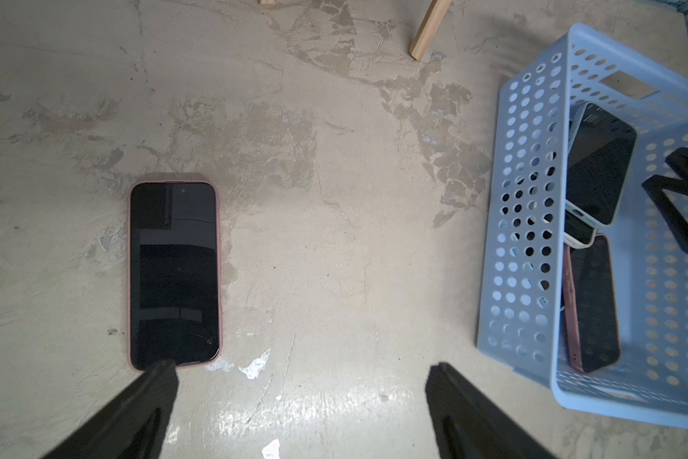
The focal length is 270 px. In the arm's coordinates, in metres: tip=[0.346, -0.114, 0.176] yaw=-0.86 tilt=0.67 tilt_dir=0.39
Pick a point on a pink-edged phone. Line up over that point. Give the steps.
Pink-edged phone: pixel (175, 273)
Going straight down, the gripper lands at: (264, 312)
Gap right in the picture ≈ -0.075 m
Gap up in the picture ≈ 0.033 m
Picture right, in the arm's axes = (cos(yaw), sin(yaw)) = (cos(-0.86), sin(-0.86)) = (0.652, -0.758)
Picture up, in the arm's axes = (-sin(yaw), cos(yaw)) = (0.758, 0.652)
Move = gap right × picture right + gap up × picture up = -0.075 × (0.652, -0.758) + 0.033 × (0.758, 0.652) = (-0.024, 0.078) m
Goal = tip + move = (0.346, -0.114) + (-0.024, 0.078) = (0.322, -0.036) m
Distance to move = √((-0.024)² + 0.078²) = 0.082 m
Already lined up (within 0.02 m)? 0.082 ≥ 0.02, so no
